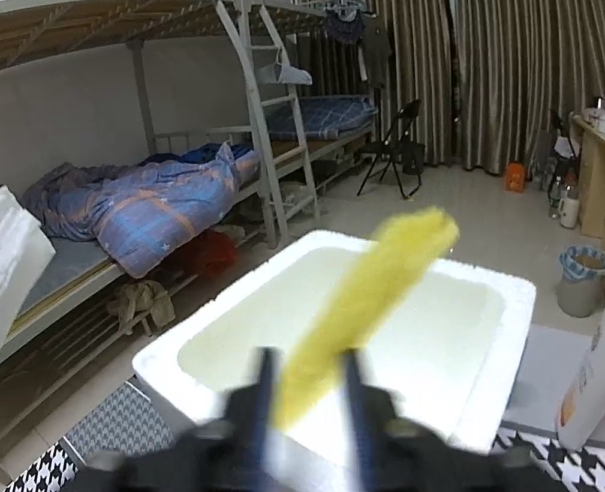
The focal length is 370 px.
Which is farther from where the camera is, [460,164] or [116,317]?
[460,164]

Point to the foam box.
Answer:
(487, 413)

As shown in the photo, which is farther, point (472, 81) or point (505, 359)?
point (472, 81)

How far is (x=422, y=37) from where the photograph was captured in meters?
3.057

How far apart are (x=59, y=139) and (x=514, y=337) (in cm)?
238.0

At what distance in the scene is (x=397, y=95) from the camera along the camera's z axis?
136.50 inches

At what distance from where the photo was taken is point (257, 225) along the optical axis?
93.69 inches

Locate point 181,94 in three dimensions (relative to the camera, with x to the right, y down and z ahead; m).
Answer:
(-0.937, -1.186, 2.586)

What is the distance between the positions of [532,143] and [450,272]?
11.690 ft

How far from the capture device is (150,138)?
239.4 cm

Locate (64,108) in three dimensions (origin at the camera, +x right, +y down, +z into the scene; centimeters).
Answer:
(-145.1, -85.8, 178.6)

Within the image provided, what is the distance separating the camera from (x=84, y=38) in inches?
60.37

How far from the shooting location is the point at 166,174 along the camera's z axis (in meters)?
1.573

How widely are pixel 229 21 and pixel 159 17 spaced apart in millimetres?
528

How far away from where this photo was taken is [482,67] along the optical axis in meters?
2.905

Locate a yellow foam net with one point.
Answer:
[367, 299]

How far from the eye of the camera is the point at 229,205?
154.8cm

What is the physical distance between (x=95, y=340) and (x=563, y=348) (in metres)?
1.707

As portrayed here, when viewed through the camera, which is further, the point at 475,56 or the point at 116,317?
the point at 475,56
